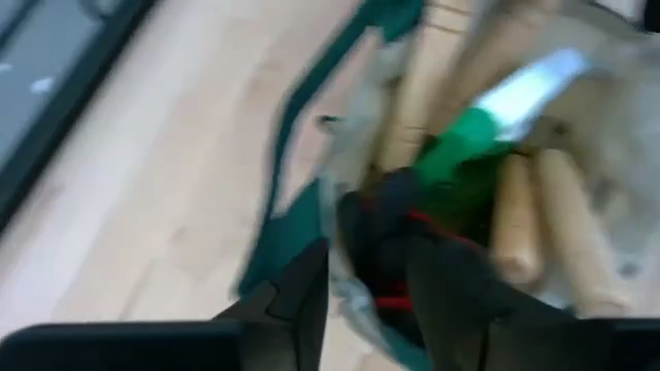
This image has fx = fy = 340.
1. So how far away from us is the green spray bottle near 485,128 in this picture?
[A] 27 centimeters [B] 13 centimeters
[B] 13 centimeters
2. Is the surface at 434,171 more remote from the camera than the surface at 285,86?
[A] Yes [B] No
[B] No
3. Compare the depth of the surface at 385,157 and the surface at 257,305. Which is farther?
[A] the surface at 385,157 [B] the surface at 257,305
[A] the surface at 385,157
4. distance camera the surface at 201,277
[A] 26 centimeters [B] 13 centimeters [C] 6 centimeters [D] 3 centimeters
[A] 26 centimeters
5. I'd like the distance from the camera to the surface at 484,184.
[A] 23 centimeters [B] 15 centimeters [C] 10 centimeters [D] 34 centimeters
[B] 15 centimeters
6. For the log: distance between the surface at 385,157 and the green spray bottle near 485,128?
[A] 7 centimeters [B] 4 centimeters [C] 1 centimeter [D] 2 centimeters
[B] 4 centimeters
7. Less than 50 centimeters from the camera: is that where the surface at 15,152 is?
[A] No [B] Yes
[B] Yes
